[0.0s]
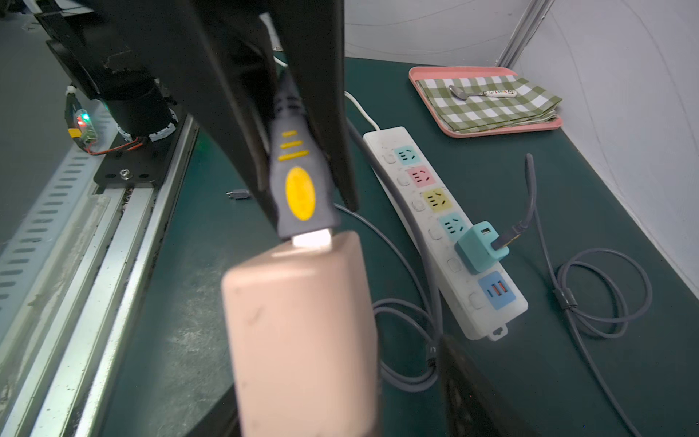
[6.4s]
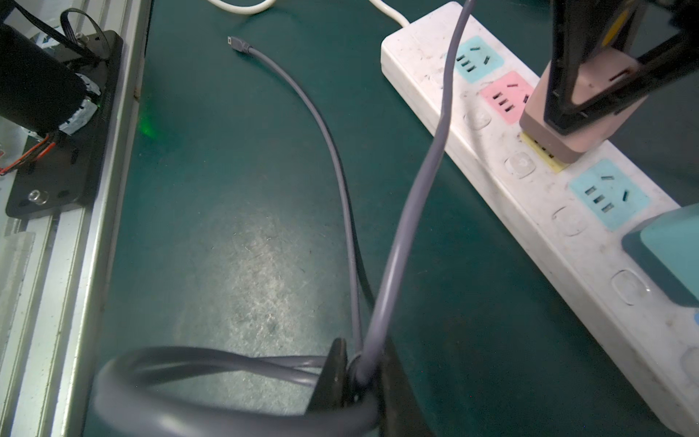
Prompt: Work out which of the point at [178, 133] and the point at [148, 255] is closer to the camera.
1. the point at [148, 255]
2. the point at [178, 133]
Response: 1

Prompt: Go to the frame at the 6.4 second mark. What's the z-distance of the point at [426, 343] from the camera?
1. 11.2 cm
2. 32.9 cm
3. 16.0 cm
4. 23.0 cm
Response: 3

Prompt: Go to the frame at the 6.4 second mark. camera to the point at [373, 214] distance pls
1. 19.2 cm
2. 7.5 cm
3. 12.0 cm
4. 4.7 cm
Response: 1

